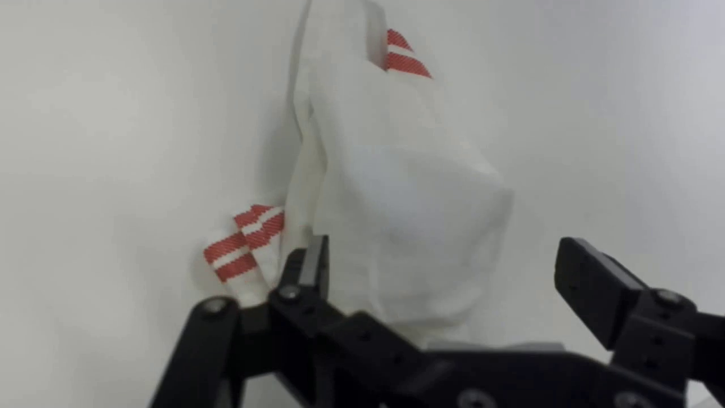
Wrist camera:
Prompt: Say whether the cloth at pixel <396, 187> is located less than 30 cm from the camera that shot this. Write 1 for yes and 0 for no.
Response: 1

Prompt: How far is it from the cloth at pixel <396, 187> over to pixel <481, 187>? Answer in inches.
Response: 1.8

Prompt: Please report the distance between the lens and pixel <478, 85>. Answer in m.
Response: 0.292

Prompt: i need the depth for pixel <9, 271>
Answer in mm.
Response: 254

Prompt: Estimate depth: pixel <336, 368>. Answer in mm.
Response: 93

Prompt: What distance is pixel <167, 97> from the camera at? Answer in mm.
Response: 257

